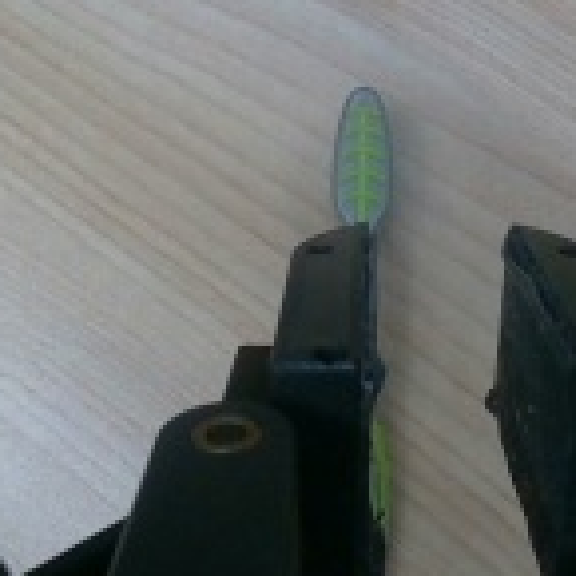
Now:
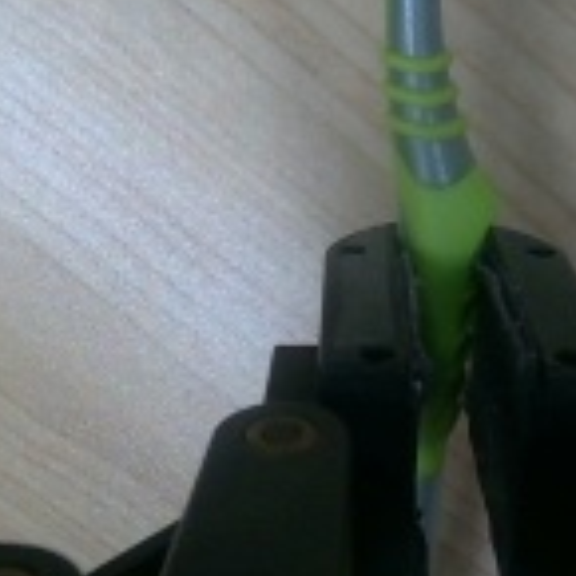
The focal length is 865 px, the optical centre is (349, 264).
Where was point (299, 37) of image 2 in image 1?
[250, 327]
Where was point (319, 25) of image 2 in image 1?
[263, 320]
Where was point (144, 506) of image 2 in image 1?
out of view
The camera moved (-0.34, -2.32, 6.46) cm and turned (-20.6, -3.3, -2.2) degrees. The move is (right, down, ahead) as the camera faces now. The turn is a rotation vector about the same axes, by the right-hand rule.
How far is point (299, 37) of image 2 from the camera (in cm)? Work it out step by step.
Match in image 1: (250, 327)
Lens distortion: small
With the camera's turn undone = (250, 327) rotated by (20.6, 3.3, 2.2) degrees = (302, 6)
Shift in y = 6 − 37 = -31 px
Pixels from centre = 6 − 264 = -258 px
Depth = (focal length × move down − pixels from centre × move ahead) ÷ shift = (865 × (-2.32) − (-258) × 6.46) ÷ (-31) = (-2006.8 − (-1666.68)) ÷ (-31) = -340.12 ÷ (-31) = 11.0 cm
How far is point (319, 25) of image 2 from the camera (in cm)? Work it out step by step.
Match in image 1: (263, 320)
Lens distortion: small
With the camera's turn undone = (263, 320) rotated by (20.6, 3.3, 2.2) degrees = (315, -1)
Shift in y = -1 − 25 = -26 px
Pixels from centre = -1 − 264 = -265 px
Depth = (focal length × move down − pixels from centre × move ahead) ÷ shift = (865 × (-2.32) − (-265) × 6.46) ÷ (-26) = (-2006.8 − (-1711.9)) ÷ (-26) = -294.9 ÷ (-26) = 11.3 cm
